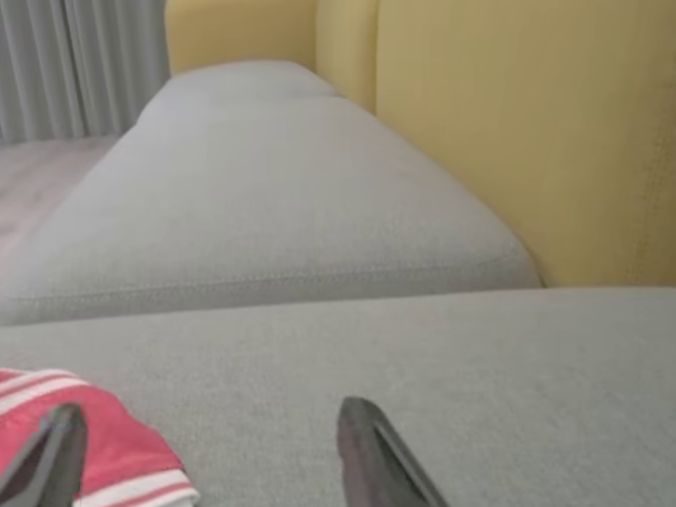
Relative to the camera, the yellow backrest located at (x=660, y=90) sits at a depth of 55.4 centimeters.
Measured from the camera, the spot at pixel (x=281, y=381) is 32.2 centimeters away.
The distance from the camera to the spot at pixel (x=64, y=306) comes out to 57.1 centimeters.
